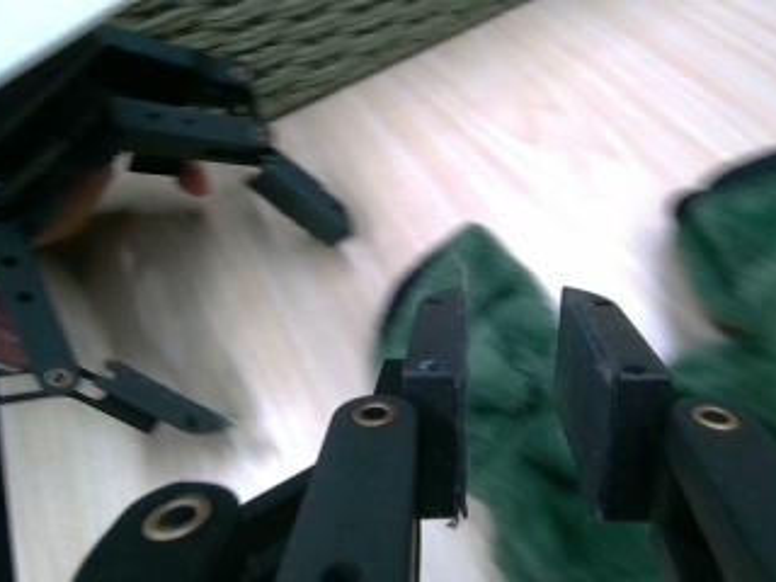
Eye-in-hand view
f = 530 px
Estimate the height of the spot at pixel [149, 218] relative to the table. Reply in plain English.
It's 0.0 in up.
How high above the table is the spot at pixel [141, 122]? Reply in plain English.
Its height is 2.7 in.
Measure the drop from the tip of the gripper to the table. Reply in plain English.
I'd estimate 2.7 in.
